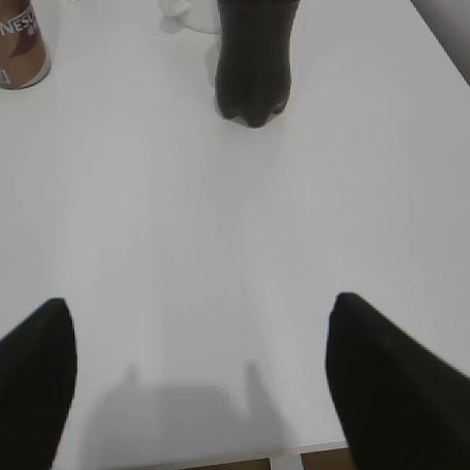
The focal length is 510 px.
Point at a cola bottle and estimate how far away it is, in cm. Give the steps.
Position in the image: (253, 76)
Edge pixels: (219, 62), (290, 63)
Span in the image = sqrt((290 - 219)**2 + (63 - 62)**2) = 71 px
Real span ~ 5.2 cm
Depth = focal length * real span / span in the image = 510 * 5.2 / 71 = 37.4 cm
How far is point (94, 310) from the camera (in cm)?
31.7
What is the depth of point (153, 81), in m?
0.448
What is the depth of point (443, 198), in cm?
36.5
